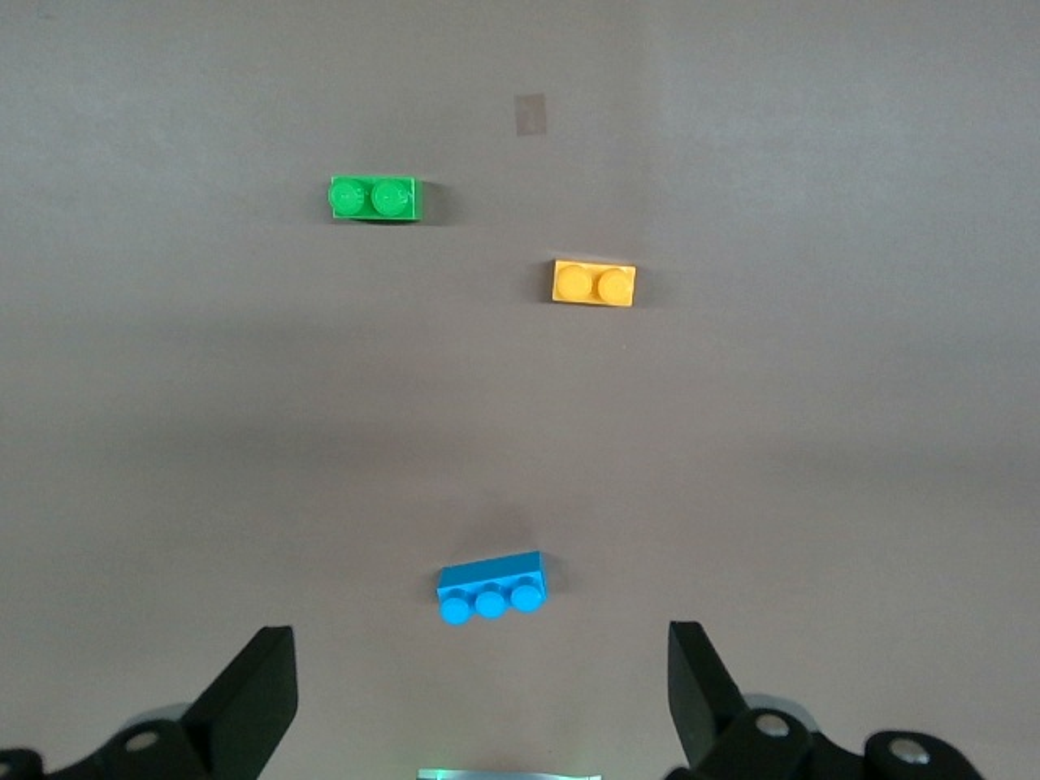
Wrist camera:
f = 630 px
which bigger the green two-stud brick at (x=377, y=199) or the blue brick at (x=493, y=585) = blue brick
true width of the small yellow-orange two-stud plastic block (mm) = 30
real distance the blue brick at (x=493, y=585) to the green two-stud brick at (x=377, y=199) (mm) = 336
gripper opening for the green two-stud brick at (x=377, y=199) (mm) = 30
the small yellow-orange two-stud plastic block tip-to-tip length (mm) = 60
